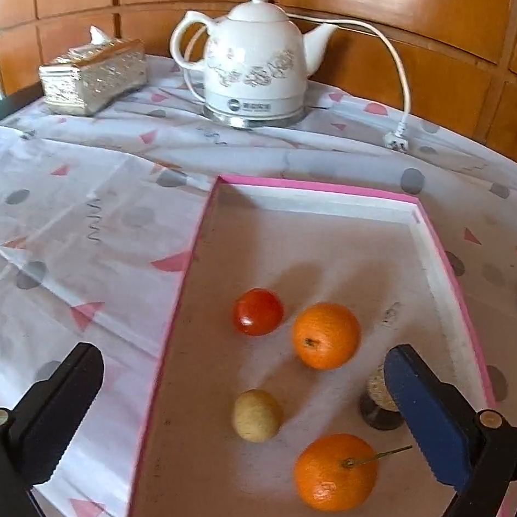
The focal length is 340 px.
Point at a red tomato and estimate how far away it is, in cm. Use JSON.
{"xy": [258, 311], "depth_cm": 19.7}
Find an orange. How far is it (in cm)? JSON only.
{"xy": [326, 336], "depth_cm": 17.2}
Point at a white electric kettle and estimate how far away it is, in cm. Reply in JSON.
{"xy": [253, 67], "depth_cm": 38.5}
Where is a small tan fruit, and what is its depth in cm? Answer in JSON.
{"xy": [257, 414], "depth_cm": 15.0}
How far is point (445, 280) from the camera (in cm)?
21.8
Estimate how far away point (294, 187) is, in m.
0.29
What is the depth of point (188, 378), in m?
0.18
